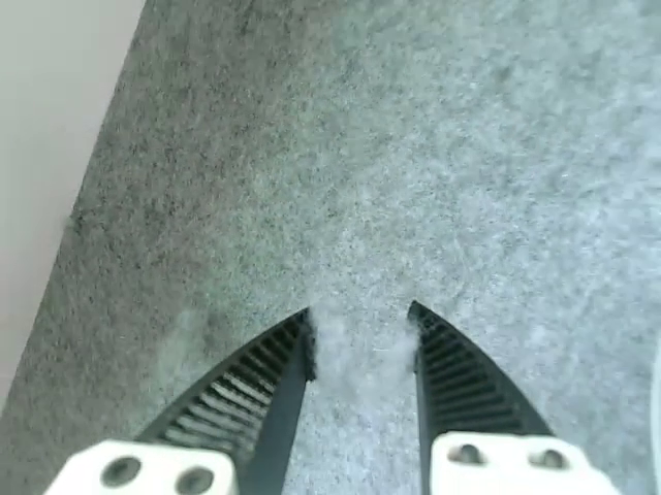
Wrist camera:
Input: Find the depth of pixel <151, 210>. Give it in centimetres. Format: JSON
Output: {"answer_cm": 25.2}
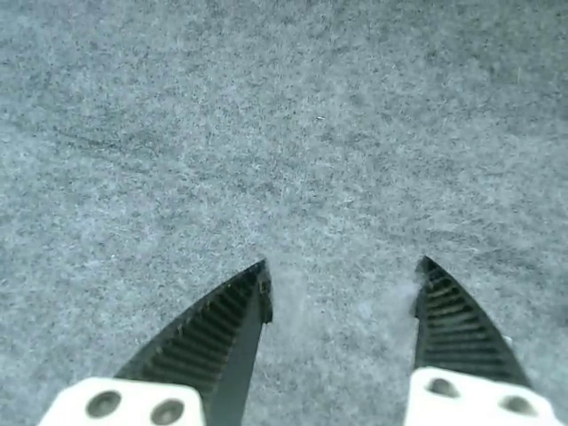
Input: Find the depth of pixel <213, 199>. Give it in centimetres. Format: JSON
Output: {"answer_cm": 17.9}
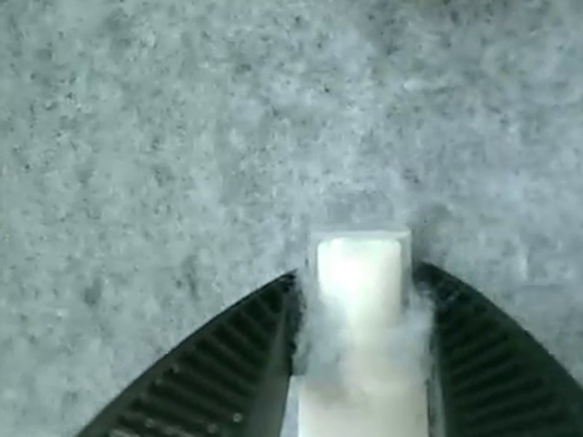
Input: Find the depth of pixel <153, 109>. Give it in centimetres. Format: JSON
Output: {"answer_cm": 13.3}
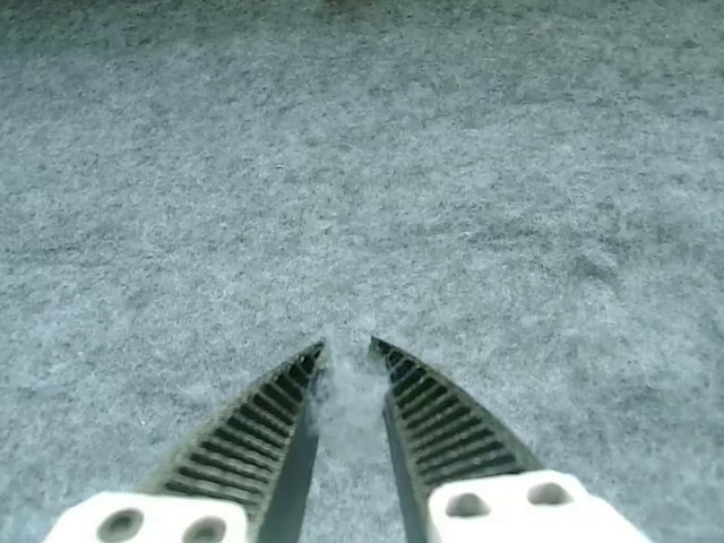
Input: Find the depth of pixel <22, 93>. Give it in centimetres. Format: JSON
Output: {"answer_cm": 27.3}
